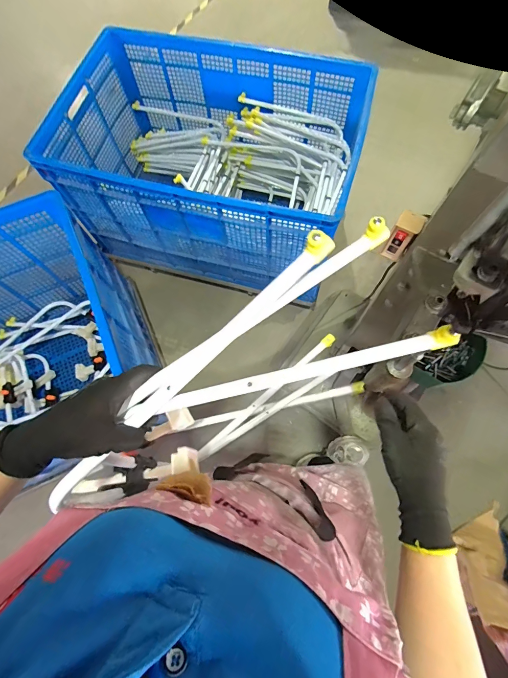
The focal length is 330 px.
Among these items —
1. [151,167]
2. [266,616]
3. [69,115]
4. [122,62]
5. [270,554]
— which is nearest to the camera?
[266,616]

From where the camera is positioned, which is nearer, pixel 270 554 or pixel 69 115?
pixel 270 554

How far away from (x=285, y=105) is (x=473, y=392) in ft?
4.954

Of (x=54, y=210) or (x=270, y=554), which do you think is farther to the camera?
(x=54, y=210)

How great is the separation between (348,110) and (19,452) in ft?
4.909

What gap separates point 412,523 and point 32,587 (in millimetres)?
331

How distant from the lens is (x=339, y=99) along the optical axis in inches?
49.22

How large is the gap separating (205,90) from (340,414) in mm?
1432

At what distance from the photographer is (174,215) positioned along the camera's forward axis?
1.138m

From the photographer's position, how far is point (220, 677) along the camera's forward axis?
0.157 meters

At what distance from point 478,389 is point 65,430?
5.692 feet

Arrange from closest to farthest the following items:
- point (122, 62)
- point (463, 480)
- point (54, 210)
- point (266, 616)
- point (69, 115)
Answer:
point (266, 616)
point (54, 210)
point (69, 115)
point (122, 62)
point (463, 480)

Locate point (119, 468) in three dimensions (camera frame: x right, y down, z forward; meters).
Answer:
(-0.202, 0.195, 0.496)

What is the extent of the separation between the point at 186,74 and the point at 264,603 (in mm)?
1701

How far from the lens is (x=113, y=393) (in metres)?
0.337

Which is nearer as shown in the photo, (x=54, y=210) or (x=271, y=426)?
(x=54, y=210)

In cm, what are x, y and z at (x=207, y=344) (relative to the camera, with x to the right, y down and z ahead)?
(-5.2, 0.6, 36.5)

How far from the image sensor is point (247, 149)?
57.87 inches

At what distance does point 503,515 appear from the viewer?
1313mm

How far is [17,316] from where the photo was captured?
53.96 inches

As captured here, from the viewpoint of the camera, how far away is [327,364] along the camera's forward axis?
0.373m

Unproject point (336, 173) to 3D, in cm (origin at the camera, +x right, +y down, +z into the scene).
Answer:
(32.0, -64.5, 128.8)

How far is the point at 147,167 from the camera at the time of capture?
5.552 feet
